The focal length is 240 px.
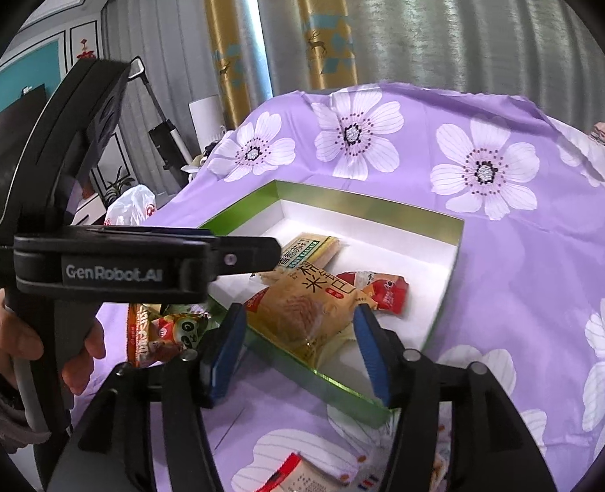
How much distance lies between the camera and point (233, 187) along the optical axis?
1.696ft

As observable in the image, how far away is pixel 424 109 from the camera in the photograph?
385 mm

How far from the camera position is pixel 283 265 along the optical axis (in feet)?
0.833

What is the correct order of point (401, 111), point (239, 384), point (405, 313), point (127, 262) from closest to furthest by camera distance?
1. point (127, 262)
2. point (239, 384)
3. point (405, 313)
4. point (401, 111)

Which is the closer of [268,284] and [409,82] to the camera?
[268,284]

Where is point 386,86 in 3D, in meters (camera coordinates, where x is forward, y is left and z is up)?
(0.408, -0.179, 0.343)

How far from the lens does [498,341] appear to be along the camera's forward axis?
156 mm

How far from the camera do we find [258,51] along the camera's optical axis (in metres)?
0.794

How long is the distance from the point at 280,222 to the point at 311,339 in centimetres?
25.0

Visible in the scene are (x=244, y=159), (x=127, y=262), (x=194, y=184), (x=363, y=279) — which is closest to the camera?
(x=127, y=262)

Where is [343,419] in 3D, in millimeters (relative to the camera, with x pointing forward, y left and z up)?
(145, -31, -131)

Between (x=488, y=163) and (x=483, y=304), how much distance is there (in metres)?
0.312

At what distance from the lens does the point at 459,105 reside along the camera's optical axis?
0.330 metres

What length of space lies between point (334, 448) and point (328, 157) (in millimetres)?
546

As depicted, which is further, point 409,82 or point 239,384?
point 409,82

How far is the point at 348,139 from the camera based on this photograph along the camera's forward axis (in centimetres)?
49.1

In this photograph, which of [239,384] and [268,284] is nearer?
[239,384]

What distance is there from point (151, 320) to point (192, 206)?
351 millimetres

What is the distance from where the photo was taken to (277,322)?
6.62 inches

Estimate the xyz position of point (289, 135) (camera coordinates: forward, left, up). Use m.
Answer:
(0.574, 0.035, 0.284)

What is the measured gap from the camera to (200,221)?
1.370 ft

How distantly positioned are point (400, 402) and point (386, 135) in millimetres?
497

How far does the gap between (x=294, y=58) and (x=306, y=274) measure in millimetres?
1040
